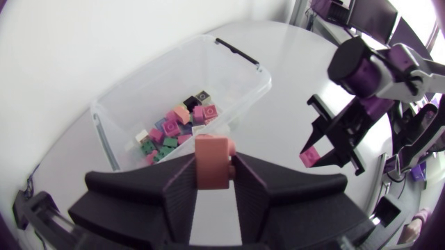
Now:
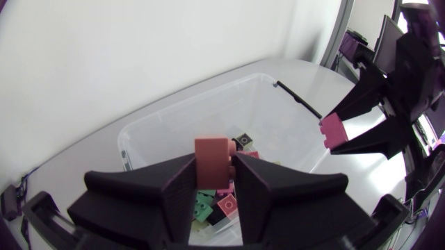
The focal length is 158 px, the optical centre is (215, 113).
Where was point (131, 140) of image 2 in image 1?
[100, 105]
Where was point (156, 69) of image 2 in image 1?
[123, 49]
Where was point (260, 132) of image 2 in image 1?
[217, 88]
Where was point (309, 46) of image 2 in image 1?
[280, 7]
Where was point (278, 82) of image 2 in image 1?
[217, 39]
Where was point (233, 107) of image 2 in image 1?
[182, 67]
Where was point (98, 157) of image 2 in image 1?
[85, 135]
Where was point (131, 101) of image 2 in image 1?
[107, 80]
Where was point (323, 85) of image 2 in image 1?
[290, 41]
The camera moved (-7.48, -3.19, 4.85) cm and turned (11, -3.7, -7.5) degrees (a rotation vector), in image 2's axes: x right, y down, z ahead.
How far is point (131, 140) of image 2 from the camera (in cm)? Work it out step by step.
In image 1: (100, 105)
Lens distortion: too large to triangulate
Estimated depth ≈ 19.5 cm
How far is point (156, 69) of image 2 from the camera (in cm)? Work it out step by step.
In image 1: (123, 49)
Lens distortion: too large to triangulate
Estimated depth ≈ 42.7 cm
